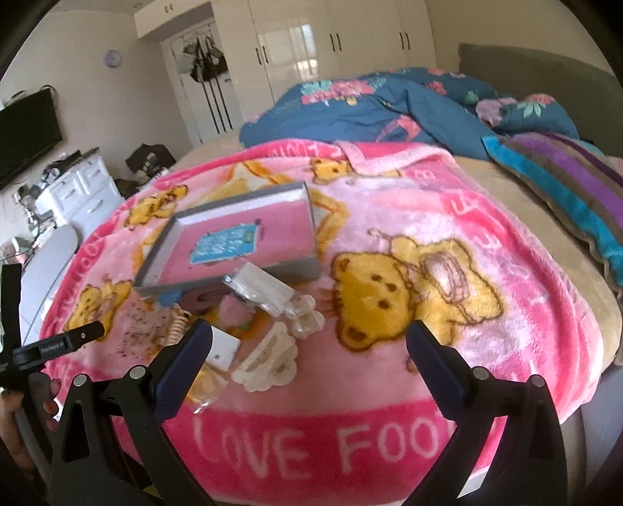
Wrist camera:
In this image, the depth of the point at 282,53 is roughly 187 centimetres.
Depth comparison of the point at 294,375 and the point at 205,114: the farther is the point at 205,114.
The point at 413,240 lies at roughly 33 centimetres from the camera.
From the lens, the point at 269,253 is about 37 centimetres away.
The point at 368,176 lies at roughly 49 centimetres from the camera.
Seen from the camera, the point at 123,181 lies at a depth of 138 centimetres.
